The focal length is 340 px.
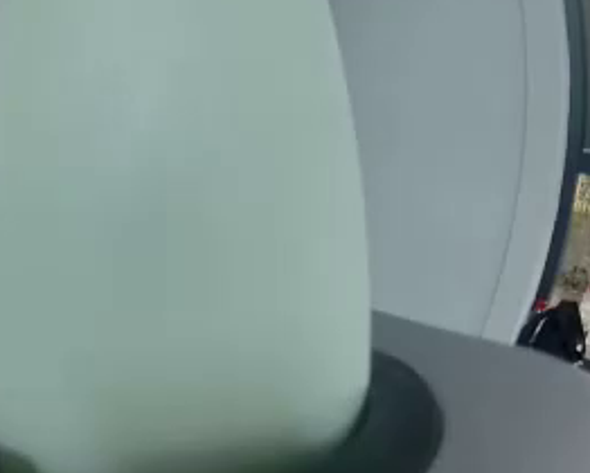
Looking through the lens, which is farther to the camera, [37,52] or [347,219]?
[347,219]

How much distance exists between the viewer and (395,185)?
4.069ft

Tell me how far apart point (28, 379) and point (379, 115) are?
1296 millimetres

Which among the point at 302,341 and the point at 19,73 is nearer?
the point at 19,73

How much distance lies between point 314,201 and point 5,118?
6.0 cm

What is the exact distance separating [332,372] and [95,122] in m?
0.067

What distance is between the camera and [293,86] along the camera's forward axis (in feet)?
0.215

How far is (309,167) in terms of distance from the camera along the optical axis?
6.9cm

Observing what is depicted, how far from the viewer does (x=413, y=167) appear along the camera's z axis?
117.9 cm

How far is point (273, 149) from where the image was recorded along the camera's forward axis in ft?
0.213

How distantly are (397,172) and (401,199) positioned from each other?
0.294ft

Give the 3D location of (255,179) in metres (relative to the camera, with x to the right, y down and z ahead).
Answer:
(-0.007, -0.010, 0.064)

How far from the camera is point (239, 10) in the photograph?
6.0 cm

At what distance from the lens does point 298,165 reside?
67mm

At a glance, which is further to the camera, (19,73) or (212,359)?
(212,359)

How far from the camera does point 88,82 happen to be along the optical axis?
0.154ft

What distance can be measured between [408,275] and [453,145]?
0.443 meters

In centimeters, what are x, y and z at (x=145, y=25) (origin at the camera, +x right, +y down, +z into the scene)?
(-2.5, -3.9, 5.1)

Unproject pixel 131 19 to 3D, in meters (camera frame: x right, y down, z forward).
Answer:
(-0.028, -0.040, 0.050)

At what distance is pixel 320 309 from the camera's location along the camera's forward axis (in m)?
0.072
